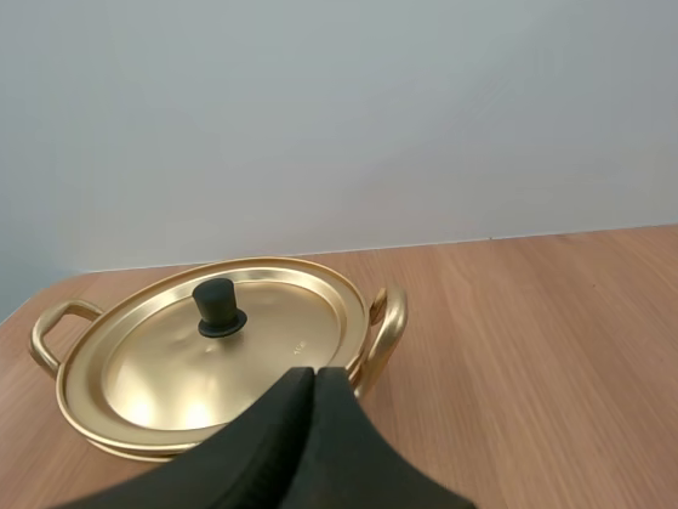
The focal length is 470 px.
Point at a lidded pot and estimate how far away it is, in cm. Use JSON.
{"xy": [155, 383], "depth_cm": 23.6}
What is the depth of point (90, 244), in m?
0.499
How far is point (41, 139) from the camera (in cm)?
44.0
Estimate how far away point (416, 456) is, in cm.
27.2
